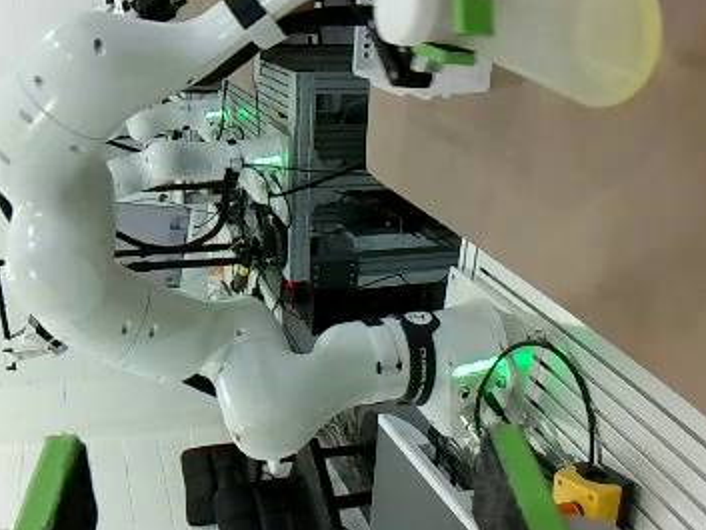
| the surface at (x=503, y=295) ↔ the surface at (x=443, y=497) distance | 0.318 m |
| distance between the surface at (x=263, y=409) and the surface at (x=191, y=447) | 3.339 m |
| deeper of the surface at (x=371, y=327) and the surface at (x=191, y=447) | the surface at (x=191, y=447) |
